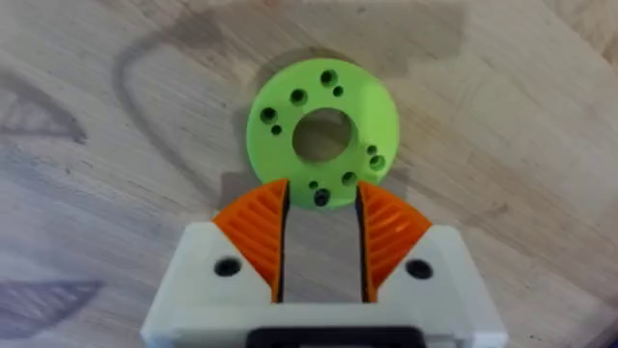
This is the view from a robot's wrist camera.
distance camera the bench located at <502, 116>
23.2 cm
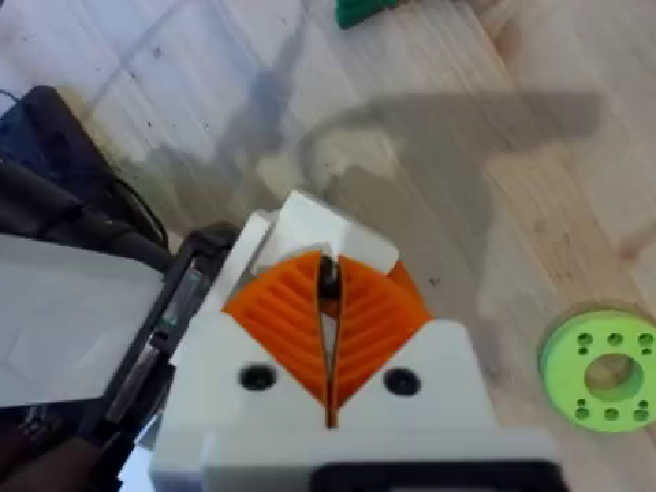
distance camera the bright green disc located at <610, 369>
37.5 cm
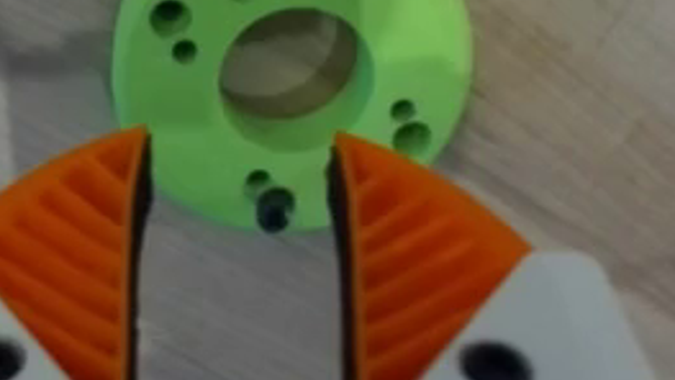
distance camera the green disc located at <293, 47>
24.2 cm
